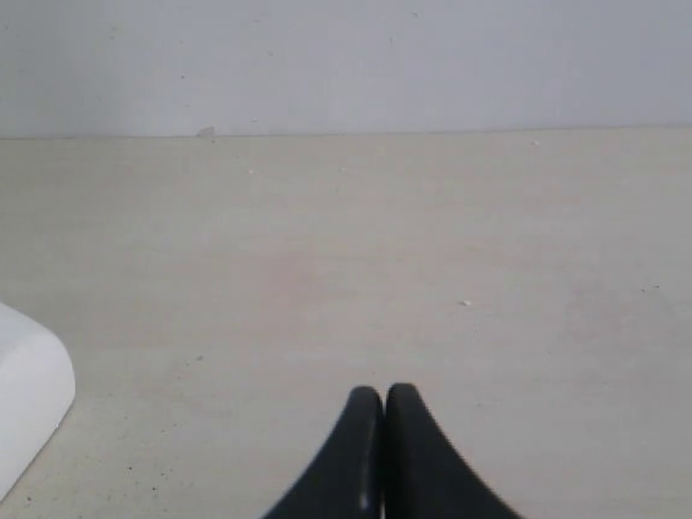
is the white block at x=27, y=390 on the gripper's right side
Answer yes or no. No
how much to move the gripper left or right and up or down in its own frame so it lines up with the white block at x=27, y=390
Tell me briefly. Move 183 mm left and 97 mm down.
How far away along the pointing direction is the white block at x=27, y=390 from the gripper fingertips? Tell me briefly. Something like 173 mm.
